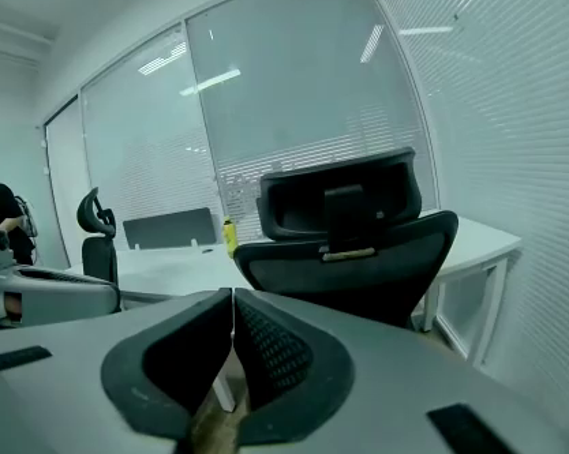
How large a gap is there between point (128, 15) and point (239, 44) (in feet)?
4.207

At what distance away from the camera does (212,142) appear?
1142 mm

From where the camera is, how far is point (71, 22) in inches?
32.36

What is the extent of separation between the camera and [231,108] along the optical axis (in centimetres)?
108.1

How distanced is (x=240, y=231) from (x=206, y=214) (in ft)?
0.804

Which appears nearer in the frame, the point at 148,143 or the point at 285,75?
the point at 285,75

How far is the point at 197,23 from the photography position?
921 millimetres

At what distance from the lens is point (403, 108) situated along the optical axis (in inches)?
40.04

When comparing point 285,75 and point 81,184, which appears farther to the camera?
point 81,184

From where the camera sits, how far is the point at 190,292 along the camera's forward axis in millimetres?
732

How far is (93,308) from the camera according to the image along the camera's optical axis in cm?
11.2

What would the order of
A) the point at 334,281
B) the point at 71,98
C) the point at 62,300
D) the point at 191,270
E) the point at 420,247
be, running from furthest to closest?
1. the point at 71,98
2. the point at 191,270
3. the point at 334,281
4. the point at 420,247
5. the point at 62,300

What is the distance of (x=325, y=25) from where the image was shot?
0.911 m

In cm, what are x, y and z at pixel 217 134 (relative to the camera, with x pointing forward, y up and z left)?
(112.6, 56.6, 39.6)

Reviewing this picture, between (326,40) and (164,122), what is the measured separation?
1.199 m

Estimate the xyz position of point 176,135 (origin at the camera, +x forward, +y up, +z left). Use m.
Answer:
(1.147, 0.600, 0.704)

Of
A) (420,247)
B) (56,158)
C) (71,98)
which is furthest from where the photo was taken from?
(56,158)

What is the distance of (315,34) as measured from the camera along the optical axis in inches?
36.71

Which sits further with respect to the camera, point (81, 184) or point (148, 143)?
point (81, 184)

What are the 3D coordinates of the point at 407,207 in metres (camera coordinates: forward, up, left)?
(0.408, 0.030, -0.250)

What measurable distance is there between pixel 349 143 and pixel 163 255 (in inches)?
52.09

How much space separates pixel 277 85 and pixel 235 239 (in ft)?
2.989

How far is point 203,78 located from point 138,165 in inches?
32.01
